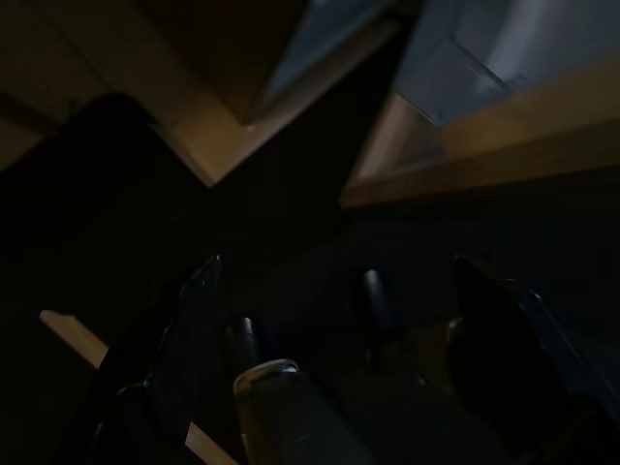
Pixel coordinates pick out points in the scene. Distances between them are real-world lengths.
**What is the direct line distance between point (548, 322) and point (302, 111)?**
0.62 m

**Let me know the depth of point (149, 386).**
0.07 m

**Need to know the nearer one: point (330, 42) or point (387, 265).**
point (330, 42)

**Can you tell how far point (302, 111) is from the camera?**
0.65 m

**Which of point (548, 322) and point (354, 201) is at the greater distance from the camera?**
point (354, 201)

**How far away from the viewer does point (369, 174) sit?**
0.63 m

